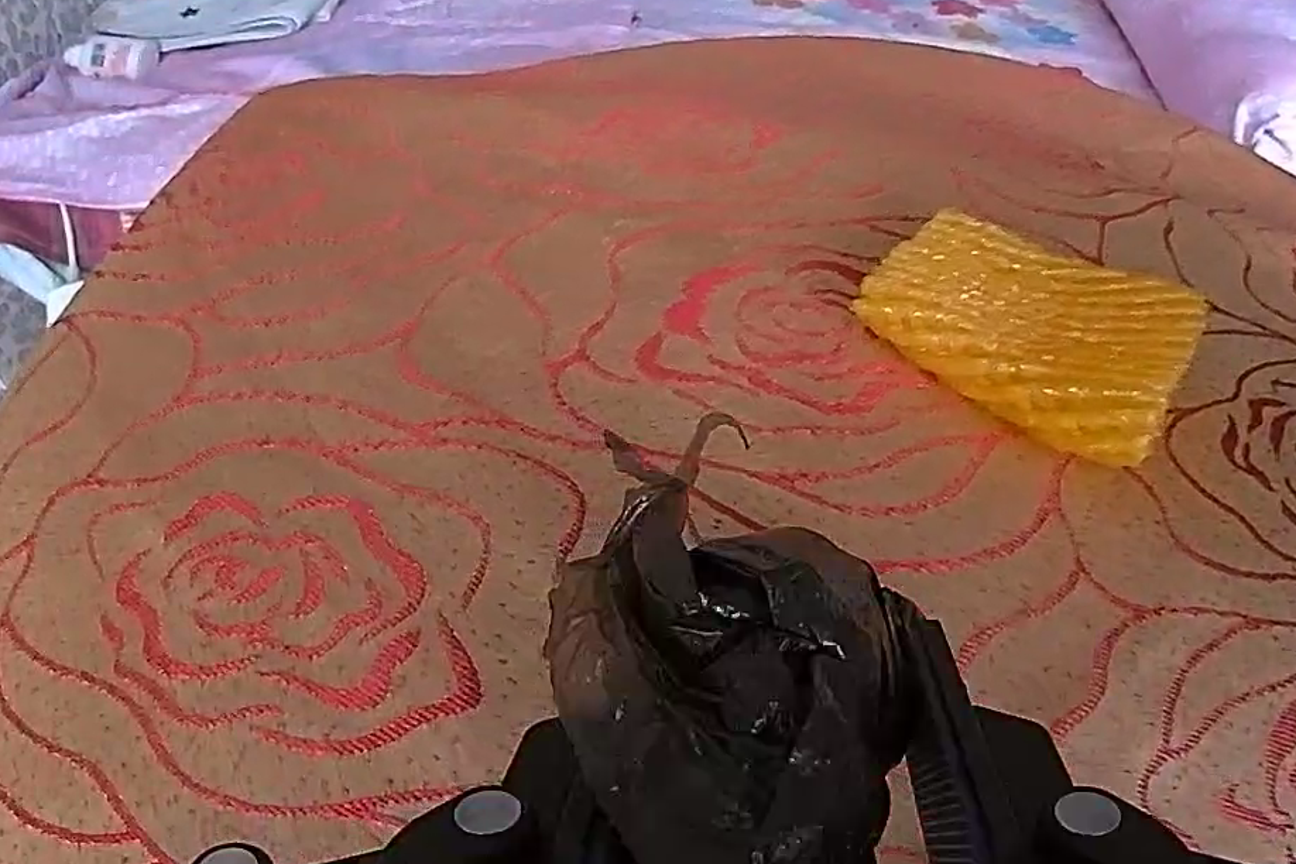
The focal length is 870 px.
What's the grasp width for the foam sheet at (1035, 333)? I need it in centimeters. about 7.6 centimeters
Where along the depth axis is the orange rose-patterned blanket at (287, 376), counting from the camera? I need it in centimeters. about 18.1 centimeters
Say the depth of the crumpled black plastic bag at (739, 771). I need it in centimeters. about 7.8 centimeters
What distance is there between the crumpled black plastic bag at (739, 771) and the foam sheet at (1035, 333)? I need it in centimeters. about 14.8 centimeters
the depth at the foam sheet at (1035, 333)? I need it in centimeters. about 19.9 centimeters
